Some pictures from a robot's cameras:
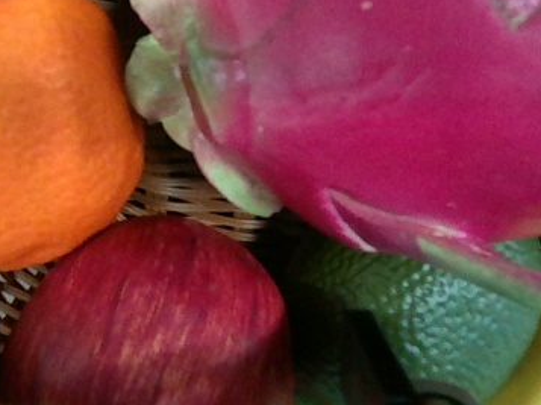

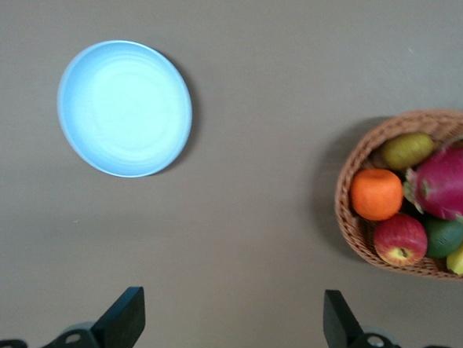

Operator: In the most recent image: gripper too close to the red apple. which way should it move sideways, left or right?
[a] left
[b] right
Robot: [a] left
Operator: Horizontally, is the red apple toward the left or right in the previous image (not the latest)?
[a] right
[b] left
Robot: [b] left
